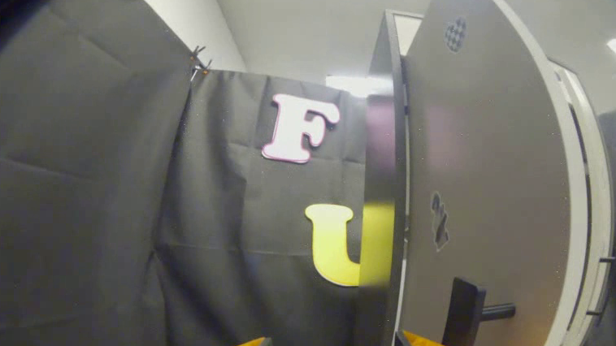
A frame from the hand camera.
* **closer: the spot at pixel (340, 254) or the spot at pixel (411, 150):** the spot at pixel (411, 150)
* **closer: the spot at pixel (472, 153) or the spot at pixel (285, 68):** the spot at pixel (472, 153)
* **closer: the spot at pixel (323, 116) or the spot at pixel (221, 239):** the spot at pixel (221, 239)
